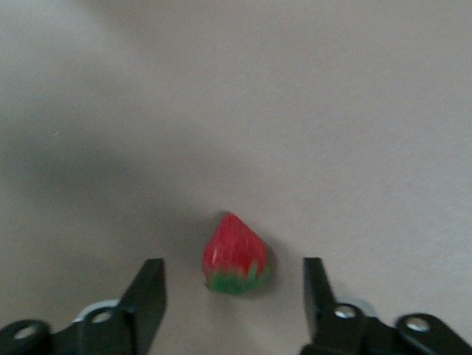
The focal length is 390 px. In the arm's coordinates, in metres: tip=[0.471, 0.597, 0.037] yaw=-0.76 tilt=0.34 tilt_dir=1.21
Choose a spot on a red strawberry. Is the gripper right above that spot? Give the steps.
Red strawberry: pixel (235, 263)
Spot straight below the gripper: (244, 267)
Offset right in the picture ≈ -0.005 m
Offset up in the picture ≈ 0.002 m
Picture right, in the arm's axes = (cos(yaw), sin(yaw)) = (cos(-0.76), sin(-0.76)) = (0.725, -0.689)
Picture up, in the arm's axes = (-sin(yaw), cos(yaw)) = (0.689, 0.725)
Move = offset right * picture right + offset up * picture up = -0.005 * (0.725, -0.689) + 0.002 * (0.689, 0.725) = (-0.002, 0.005) m
Target = tip + move = (0.471, 0.597) + (-0.002, 0.005) = (0.469, 0.602) m
Length of the move = sqrt((-0.002)^2 + 0.005^2) = 0.005 m
Lined up (within 0.02 m)? 0.005 < 0.02, so yes
